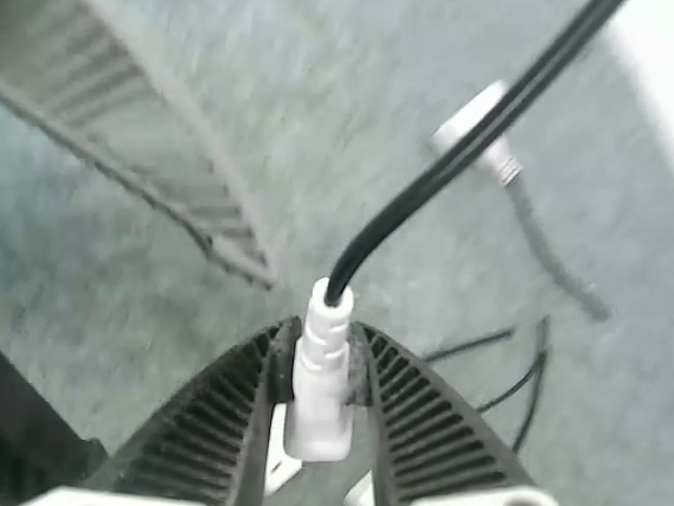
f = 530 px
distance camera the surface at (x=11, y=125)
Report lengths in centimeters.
27 centimeters from the camera.

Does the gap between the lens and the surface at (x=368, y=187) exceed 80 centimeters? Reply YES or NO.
NO

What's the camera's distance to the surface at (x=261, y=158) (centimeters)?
Close to 31 centimeters.

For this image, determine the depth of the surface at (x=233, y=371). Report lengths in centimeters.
I'd say 10 centimeters.

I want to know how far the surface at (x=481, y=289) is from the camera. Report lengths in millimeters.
About 341 millimeters.

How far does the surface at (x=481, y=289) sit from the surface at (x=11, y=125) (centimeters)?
Approximately 28 centimeters.

